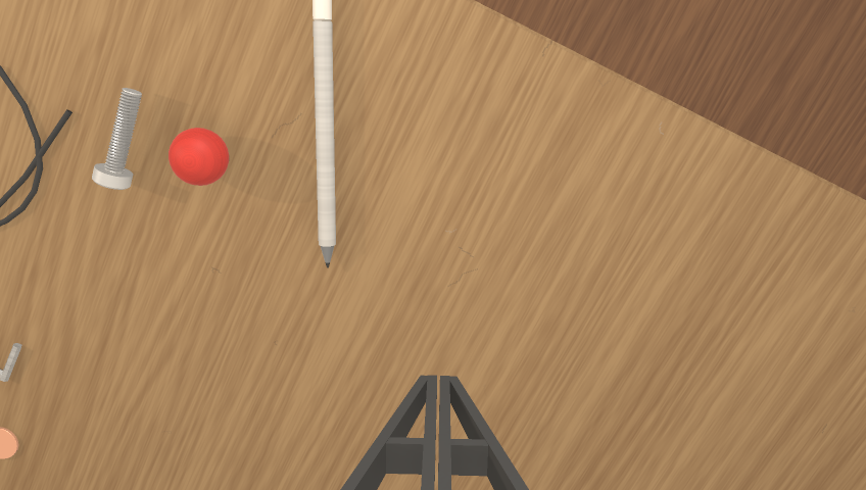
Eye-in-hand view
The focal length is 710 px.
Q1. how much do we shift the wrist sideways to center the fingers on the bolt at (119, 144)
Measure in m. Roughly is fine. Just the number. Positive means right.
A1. -0.17

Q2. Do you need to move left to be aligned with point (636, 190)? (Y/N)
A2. N

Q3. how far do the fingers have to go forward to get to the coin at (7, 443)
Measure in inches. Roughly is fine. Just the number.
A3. 9

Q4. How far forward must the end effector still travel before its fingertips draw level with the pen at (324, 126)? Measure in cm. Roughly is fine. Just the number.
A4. 22

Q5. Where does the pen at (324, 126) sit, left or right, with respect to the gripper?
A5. left

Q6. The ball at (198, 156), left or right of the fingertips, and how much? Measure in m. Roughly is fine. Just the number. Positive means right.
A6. -0.12

